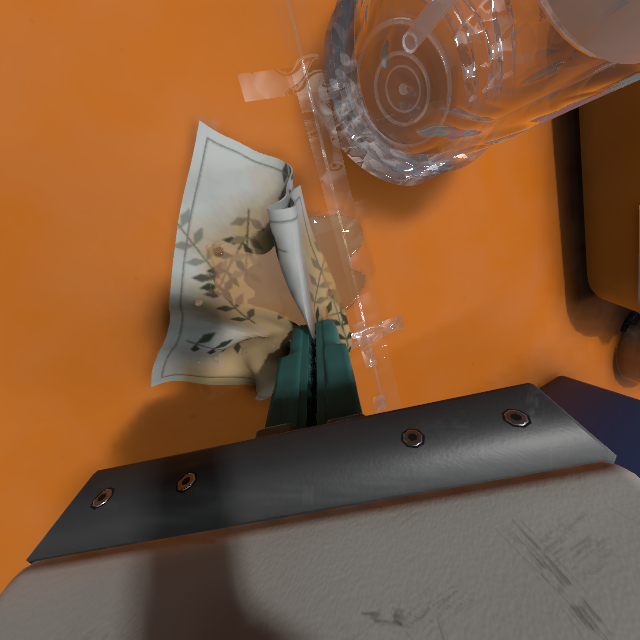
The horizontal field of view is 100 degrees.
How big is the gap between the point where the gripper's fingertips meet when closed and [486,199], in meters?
0.145

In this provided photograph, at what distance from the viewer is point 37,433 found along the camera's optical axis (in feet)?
0.421

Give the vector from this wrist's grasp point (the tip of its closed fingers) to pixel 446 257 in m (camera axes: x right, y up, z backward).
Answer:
(0.085, 0.051, -0.024)

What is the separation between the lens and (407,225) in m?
0.163

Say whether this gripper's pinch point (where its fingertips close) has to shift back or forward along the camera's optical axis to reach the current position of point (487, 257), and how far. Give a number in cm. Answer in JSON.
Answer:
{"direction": "forward", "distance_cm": 3.4}

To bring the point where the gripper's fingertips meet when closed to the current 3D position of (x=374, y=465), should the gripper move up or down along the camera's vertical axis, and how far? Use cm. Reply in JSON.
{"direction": "down", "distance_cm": 1.8}

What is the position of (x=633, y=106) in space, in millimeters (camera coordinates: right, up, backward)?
(180, 123, -154)

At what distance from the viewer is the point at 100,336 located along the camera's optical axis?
5.03 inches

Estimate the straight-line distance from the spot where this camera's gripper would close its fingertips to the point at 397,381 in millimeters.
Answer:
72

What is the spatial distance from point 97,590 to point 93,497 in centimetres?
2.4

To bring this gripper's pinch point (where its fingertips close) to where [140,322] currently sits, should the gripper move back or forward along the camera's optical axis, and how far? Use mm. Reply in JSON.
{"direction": "back", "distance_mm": 21}

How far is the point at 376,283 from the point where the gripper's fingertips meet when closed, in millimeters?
51

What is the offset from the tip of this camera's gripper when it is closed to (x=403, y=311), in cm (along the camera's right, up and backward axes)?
(5.7, 1.6, -2.3)

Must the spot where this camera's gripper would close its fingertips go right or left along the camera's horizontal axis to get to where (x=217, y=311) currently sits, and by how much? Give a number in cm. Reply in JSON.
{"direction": "left", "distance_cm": 5.1}

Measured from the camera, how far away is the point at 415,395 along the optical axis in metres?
0.193

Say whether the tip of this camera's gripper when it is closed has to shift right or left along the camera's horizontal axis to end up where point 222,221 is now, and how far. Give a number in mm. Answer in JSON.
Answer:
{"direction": "left", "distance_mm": 47}

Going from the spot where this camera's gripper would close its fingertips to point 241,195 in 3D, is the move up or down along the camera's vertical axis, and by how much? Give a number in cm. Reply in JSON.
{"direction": "up", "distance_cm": 7.2}

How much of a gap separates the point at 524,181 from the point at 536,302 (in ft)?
0.297

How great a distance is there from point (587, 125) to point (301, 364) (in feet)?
0.815

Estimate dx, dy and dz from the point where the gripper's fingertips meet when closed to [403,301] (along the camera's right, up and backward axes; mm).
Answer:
(56, 22, -21)
